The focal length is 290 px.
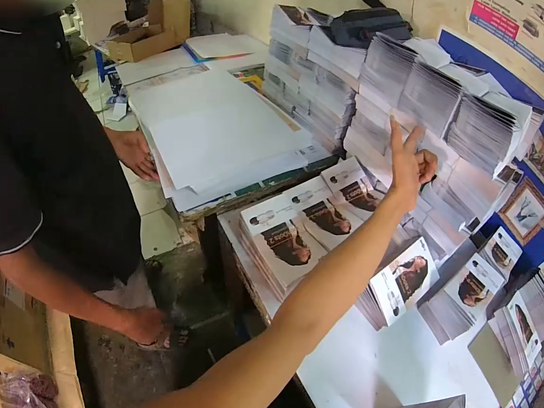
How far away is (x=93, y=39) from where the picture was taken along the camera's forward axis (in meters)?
1.427

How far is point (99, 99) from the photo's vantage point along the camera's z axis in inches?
99.43

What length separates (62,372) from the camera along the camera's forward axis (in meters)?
0.821

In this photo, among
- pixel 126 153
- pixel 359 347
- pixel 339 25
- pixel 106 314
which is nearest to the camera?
pixel 106 314

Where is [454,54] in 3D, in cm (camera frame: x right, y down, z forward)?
(48.1, -38.3, 56.6)

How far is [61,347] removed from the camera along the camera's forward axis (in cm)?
89.4

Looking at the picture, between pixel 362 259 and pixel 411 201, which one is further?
pixel 411 201

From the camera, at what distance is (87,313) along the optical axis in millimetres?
375

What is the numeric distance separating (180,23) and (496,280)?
161.1 cm

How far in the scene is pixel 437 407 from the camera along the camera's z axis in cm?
28.0

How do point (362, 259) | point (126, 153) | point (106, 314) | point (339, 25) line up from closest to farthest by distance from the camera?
point (362, 259) < point (106, 314) < point (339, 25) < point (126, 153)

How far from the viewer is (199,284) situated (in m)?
1.242

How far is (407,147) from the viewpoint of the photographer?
1.453 ft

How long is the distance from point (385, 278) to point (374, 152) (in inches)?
11.09

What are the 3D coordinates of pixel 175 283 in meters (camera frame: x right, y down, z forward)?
(-0.465, 0.389, 1.329)

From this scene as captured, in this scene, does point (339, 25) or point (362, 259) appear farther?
point (339, 25)

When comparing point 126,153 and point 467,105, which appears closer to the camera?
point 467,105

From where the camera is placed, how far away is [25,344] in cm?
72.3

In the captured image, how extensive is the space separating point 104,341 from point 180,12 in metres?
1.648

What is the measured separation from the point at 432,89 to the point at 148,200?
1369 millimetres

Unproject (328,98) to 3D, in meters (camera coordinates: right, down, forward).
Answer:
(0.141, -0.256, 0.670)

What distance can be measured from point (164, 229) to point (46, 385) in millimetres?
974

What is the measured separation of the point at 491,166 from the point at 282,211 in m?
0.398
